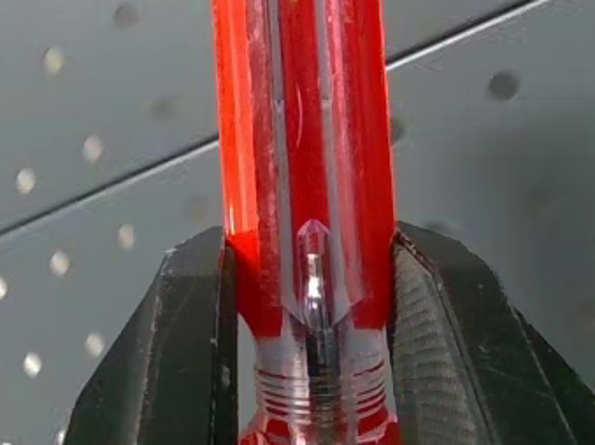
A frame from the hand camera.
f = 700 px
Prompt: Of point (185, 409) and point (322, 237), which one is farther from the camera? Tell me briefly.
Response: That's point (322, 237).

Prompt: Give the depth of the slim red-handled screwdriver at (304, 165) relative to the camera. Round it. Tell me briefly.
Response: Roughly 4 inches.

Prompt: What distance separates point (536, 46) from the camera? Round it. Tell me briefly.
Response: It's about 6 inches away.

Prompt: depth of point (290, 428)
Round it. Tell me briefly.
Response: It's roughly 4 inches from the lens.

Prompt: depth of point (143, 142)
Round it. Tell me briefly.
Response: Approximately 7 inches.

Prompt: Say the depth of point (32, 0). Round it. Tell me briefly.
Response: 7 inches from the camera.

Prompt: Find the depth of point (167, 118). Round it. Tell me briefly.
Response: 7 inches, roughly.

